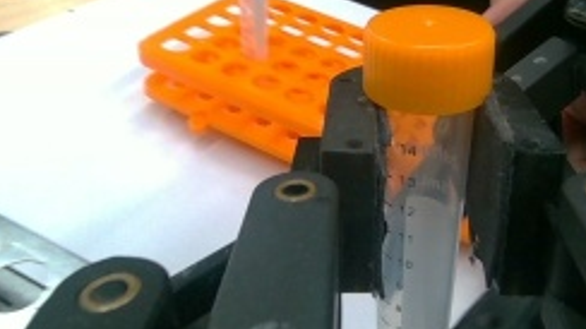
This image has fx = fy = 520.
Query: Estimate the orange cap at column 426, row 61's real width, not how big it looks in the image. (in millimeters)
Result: Approximately 21 millimeters.
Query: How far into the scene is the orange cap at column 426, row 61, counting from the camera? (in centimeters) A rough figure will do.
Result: Approximately 8 centimeters.
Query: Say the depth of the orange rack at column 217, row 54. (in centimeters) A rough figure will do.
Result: Approximately 33 centimeters.
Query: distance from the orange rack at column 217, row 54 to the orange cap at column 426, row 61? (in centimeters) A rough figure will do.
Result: Approximately 27 centimeters.
